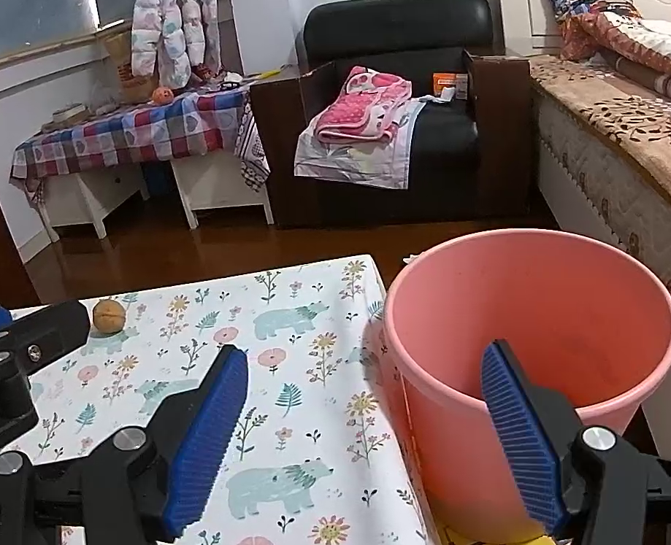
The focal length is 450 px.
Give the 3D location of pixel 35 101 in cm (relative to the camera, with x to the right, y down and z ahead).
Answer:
(-153.2, -81.5, 177.5)

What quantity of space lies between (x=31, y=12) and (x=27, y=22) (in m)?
0.063

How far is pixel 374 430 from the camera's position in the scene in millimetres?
269

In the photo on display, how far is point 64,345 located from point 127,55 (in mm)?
1927

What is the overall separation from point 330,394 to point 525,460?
237mm

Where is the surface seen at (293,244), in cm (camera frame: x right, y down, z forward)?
(-14.6, -9.7, 155.1)

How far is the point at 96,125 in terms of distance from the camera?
62.02 inches

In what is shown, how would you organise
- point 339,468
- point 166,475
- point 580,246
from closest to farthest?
1. point 166,475
2. point 339,468
3. point 580,246

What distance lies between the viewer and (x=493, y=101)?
4.019 feet

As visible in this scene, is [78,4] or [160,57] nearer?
[160,57]

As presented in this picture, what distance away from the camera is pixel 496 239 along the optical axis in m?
0.390

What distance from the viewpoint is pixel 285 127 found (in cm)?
141.6

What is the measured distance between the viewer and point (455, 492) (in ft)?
1.048

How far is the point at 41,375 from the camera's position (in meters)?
0.365

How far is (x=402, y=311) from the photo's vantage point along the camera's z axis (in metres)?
0.342

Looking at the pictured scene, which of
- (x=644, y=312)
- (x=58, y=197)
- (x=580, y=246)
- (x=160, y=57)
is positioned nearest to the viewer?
(x=644, y=312)

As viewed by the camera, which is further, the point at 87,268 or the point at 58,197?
the point at 58,197

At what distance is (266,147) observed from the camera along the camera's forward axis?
4.821ft

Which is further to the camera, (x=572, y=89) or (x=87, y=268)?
(x=87, y=268)

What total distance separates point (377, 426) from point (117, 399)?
0.216 m

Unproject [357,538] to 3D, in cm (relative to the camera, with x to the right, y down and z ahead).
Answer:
(0.9, 14.4, 21.2)

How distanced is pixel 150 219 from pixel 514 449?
2.119 meters

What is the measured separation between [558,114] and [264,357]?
1072mm
